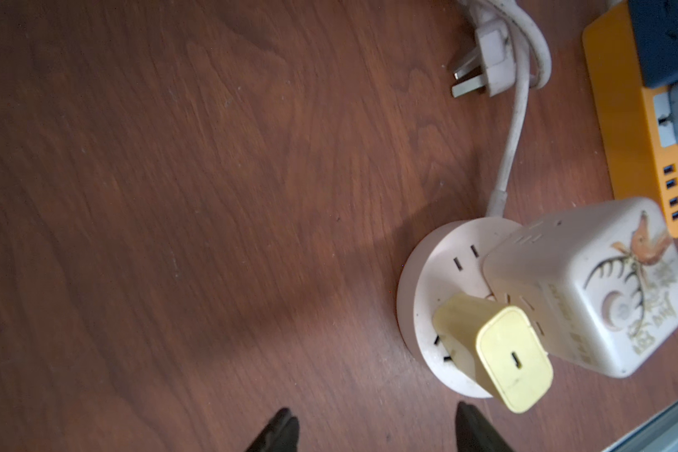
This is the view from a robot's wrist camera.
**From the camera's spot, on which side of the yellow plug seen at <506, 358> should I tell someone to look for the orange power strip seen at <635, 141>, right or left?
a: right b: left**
a

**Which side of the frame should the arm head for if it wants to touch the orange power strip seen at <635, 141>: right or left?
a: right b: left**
a

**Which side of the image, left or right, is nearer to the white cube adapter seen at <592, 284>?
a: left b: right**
b

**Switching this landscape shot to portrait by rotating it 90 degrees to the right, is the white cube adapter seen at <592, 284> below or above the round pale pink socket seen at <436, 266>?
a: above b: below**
b

